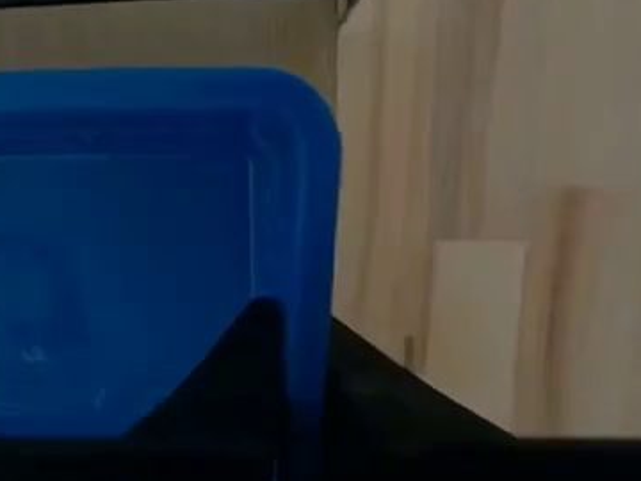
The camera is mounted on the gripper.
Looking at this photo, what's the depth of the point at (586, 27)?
approximately 26.0 cm

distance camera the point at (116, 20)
approximately 10.9 cm

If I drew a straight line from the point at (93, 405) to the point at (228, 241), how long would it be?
approximately 6.3 cm

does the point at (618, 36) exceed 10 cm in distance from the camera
yes

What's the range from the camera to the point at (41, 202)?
approximately 14.0 cm

